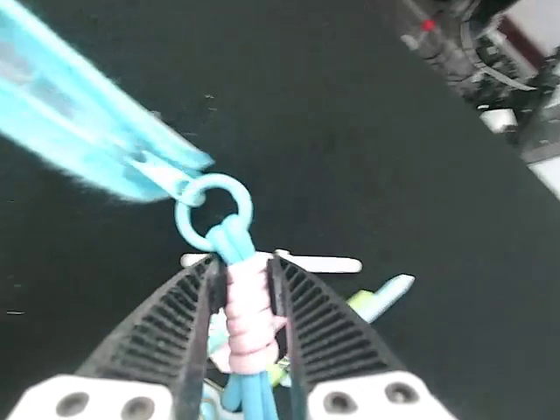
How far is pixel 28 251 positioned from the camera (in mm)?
272

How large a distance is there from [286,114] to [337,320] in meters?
0.28

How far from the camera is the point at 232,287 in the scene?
0.428 ft

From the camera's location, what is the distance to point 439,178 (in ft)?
1.28

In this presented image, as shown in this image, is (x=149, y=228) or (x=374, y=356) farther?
(x=149, y=228)

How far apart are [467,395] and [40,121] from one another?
1.346ft

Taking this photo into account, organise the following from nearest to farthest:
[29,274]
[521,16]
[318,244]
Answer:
[29,274] → [318,244] → [521,16]

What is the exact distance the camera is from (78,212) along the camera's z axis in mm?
286

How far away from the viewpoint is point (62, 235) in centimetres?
28.0

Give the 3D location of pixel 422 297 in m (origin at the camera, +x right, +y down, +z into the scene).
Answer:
(0.132, 0.083, 0.355)

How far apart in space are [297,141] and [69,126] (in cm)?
18.0

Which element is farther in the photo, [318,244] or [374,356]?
[318,244]

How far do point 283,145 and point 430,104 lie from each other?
0.17 metres

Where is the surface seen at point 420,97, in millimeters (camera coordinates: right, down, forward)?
(148, -109, 404)

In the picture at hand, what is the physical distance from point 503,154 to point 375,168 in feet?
0.51

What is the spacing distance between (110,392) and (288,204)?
269 mm

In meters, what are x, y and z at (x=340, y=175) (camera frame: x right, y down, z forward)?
(0.060, -0.027, 0.357)

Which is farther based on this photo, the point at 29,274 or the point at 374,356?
the point at 29,274

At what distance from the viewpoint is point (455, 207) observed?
38.7 centimetres

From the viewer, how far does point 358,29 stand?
0.40 metres

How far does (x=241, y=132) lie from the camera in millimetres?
338

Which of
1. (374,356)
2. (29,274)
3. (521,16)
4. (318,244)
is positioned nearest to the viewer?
(374,356)

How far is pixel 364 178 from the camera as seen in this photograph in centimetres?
36.4
